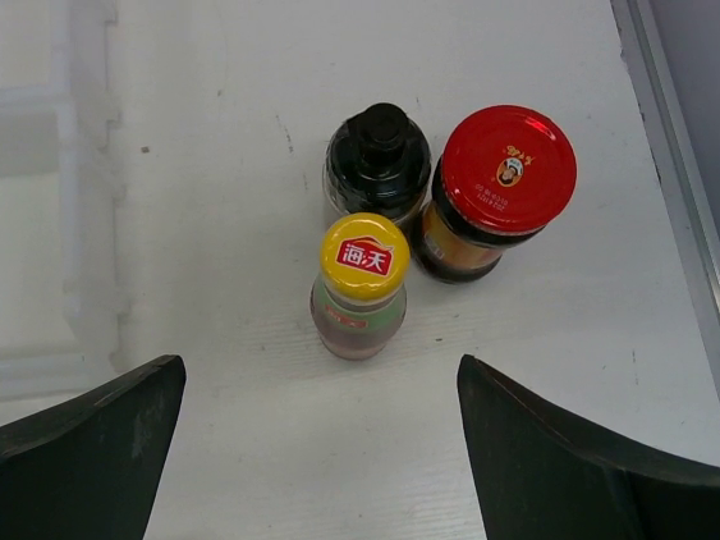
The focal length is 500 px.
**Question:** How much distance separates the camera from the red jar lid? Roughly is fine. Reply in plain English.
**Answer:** From where the picture was taken, the red jar lid is about 24 centimetres away.

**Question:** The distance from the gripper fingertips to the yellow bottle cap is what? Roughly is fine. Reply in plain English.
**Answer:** The yellow bottle cap lies roughly 5 centimetres from the fingertips.

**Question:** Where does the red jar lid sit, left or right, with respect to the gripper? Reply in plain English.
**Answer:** Measured against the claw, the red jar lid lies right.

